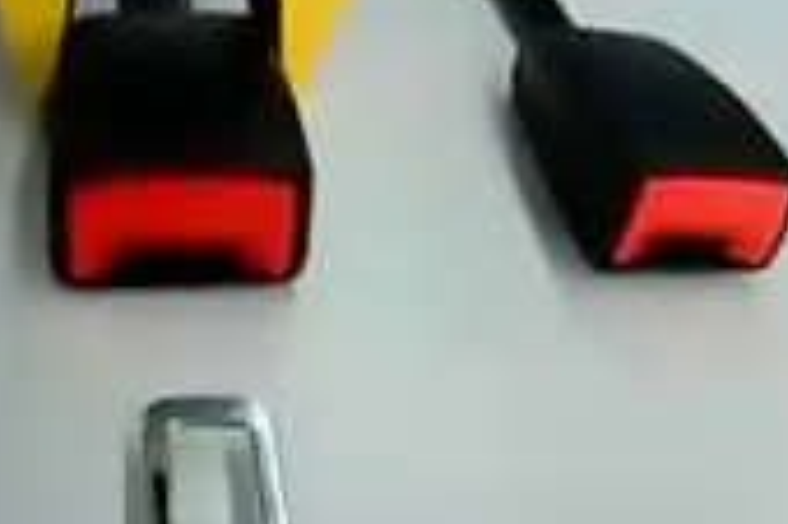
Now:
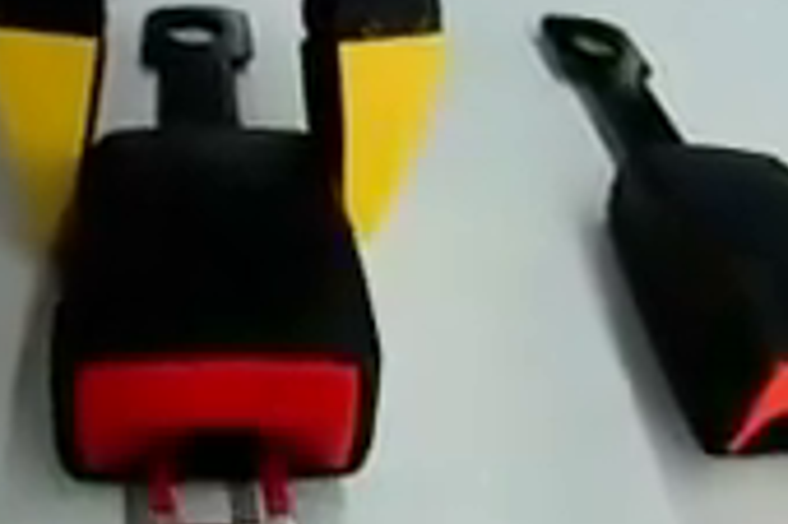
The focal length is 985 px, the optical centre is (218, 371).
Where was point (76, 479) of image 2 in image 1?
[66, 289]
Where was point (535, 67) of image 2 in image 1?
out of view
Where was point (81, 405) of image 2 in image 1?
[71, 224]
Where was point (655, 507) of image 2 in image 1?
[551, 315]
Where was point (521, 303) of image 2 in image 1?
[434, 158]
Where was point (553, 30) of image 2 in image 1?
out of view
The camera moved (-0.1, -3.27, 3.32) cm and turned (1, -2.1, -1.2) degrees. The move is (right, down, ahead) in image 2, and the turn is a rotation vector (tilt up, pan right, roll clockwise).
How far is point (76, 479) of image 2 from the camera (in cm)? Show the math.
Same point in image 1: (66, 289)
Lens distortion: small
Without the rotation = (66, 289) rotated by (-1, 2.1, 1.2) degrees = (105, 304)
Disparity in y = 304 − 479 = -175 px
Pixels from centre = 304 − 371 = -67 px
Depth = (focal length × move down − pixels from centre × move ahead) ÷ disparity = (985 × (-3.27) − (-67) × 3.32) ÷ (-175) = (-3220.95 − (-222.44)) ÷ (-175) = -2998.51 ÷ (-175) = 17.1 cm
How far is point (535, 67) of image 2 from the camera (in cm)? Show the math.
Same point in image 1: out of view, so can't triangulate
Depth ≈ 26.0 cm
